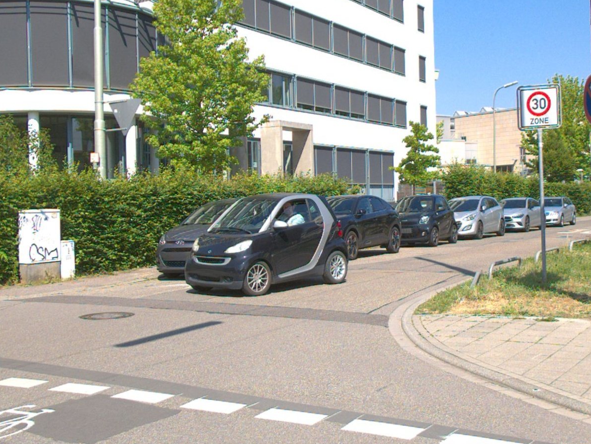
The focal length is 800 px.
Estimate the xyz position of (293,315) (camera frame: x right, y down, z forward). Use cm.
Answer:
(-2, 106, 958)

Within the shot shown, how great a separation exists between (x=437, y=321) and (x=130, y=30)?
59.5 ft

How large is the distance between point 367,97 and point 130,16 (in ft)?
73.5

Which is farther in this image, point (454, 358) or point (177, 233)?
point (177, 233)

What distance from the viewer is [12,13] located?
75.3 ft

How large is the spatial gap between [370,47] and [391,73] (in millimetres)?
3288

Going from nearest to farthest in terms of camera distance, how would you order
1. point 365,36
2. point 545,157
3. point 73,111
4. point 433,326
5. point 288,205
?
point 433,326 < point 288,205 < point 73,111 < point 365,36 < point 545,157

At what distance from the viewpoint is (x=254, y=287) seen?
12.5 m

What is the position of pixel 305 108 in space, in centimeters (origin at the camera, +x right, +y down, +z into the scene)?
(50, -530, 3923)

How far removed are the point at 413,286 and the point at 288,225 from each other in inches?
89.6

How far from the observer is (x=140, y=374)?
6.73m

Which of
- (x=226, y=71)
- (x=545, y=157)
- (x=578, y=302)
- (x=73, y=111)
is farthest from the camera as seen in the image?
(x=545, y=157)

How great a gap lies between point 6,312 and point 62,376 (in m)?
4.38

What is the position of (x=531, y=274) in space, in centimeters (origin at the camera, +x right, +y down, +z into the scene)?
(362, 76, 1225)

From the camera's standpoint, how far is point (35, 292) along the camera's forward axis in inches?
509

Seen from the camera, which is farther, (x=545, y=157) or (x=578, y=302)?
(x=545, y=157)

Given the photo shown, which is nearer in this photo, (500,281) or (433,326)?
(433,326)

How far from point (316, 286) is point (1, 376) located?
6.15m

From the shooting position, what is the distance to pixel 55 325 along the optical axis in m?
9.58

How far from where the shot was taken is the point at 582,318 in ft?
28.2

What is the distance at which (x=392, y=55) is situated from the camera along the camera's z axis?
48.2m

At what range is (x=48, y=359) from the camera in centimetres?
747

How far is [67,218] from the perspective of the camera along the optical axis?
16384mm
